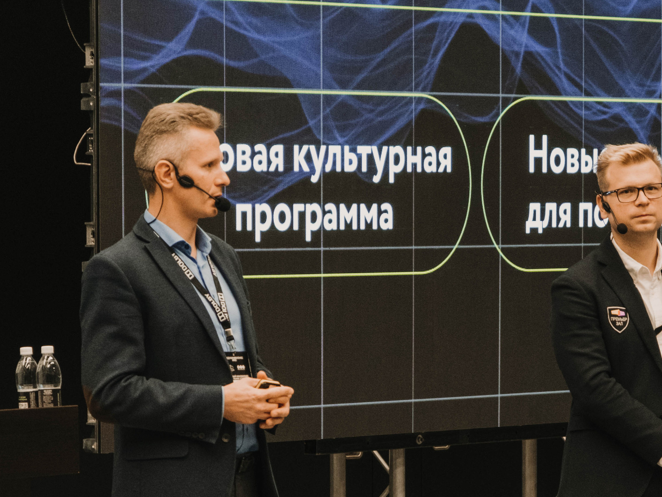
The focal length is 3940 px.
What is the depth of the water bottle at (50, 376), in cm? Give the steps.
Edge pixels: (46, 345), (50, 407)
Actual size ≈ 16.1 cm
Size in the image = sqrt((50 - 46)^2 + (407 - 345)^2) = 62 px
Distance from the camera = focal length * actual size / size in the image = 3940 * 16.1 / 62 = 1023.1 cm
